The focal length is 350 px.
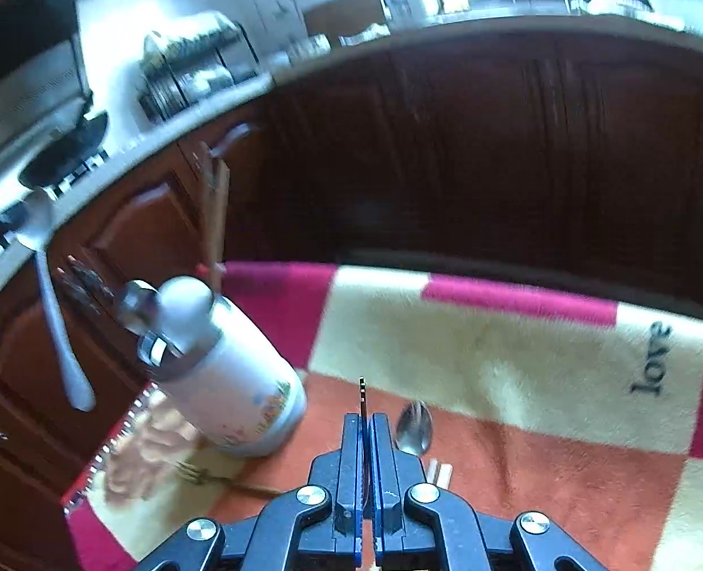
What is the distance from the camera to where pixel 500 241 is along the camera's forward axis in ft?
3.173

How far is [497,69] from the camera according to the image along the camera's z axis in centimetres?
64.4

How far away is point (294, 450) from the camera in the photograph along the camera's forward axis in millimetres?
273

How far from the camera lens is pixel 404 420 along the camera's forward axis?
25.1 centimetres

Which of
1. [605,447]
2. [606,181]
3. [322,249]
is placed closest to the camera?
[605,447]

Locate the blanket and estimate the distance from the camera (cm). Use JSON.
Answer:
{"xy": [525, 341], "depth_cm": 23.4}

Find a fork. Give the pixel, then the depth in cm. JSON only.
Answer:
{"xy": [206, 476], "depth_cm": 27.6}

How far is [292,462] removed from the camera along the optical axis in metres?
0.264

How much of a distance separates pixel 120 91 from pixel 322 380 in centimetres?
142.4

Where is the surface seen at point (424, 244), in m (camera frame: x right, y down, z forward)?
(0.241, -0.139, 1.150)

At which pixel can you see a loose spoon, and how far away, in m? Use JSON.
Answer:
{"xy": [414, 433], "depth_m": 0.241}

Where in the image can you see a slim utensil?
(362, 396)

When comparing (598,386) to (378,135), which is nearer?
(598,386)

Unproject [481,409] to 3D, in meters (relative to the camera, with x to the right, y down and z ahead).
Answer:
(0.097, 0.090, 0.236)

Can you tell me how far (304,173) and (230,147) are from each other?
12.31 inches

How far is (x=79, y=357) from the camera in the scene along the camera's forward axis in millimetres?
624

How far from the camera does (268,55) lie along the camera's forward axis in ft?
4.635

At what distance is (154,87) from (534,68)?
1.301m

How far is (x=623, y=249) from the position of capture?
0.723 meters

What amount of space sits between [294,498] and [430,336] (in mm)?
223

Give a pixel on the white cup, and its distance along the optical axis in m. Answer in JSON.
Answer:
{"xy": [234, 387], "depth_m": 0.241}

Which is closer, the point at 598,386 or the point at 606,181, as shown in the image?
the point at 598,386
